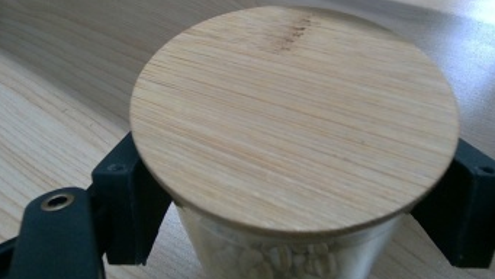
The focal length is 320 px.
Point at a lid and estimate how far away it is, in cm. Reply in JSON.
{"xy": [293, 116], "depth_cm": 5.4}
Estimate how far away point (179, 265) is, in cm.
12.1
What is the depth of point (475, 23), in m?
0.237
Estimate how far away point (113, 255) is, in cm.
7.1
